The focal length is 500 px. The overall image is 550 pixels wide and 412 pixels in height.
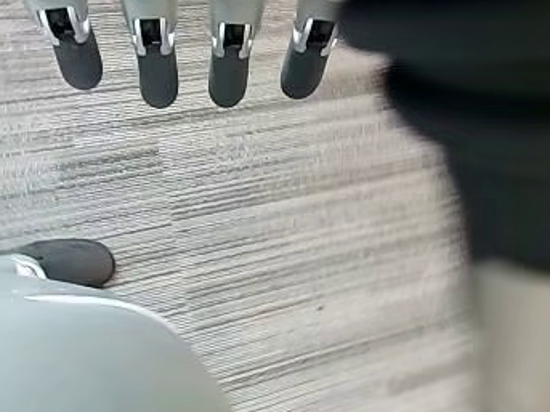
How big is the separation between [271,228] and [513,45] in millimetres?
599

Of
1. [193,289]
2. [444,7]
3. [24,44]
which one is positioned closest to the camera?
[444,7]

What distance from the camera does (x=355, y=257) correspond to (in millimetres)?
730

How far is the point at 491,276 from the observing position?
4.56 inches

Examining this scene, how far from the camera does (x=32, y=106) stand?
1.821 ft

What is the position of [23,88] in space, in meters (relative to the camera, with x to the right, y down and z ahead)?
(-0.287, -0.134, 0.551)

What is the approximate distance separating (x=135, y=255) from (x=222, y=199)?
13.2cm

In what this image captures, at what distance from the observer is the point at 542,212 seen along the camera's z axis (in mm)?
100

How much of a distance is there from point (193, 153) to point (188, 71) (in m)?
0.106

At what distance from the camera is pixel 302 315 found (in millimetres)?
695

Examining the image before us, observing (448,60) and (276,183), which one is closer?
(448,60)

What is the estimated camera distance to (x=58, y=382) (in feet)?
0.659

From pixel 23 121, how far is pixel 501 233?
56.4 cm

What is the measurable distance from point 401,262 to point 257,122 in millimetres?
299

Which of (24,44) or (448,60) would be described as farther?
(24,44)

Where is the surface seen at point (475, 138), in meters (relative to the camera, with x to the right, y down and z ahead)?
(0.037, -0.013, 0.097)

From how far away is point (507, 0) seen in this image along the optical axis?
7.9 centimetres

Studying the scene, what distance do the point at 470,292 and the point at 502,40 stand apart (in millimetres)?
63

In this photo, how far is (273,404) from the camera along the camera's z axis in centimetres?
67.8

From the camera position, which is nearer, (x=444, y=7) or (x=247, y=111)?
(x=444, y=7)

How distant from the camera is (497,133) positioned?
3.69 inches

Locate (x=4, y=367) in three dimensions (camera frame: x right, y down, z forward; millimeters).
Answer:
(-111, 66, 198)

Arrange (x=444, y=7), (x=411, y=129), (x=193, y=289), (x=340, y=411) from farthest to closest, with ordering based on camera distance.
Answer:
(x=340, y=411) → (x=193, y=289) → (x=411, y=129) → (x=444, y=7)
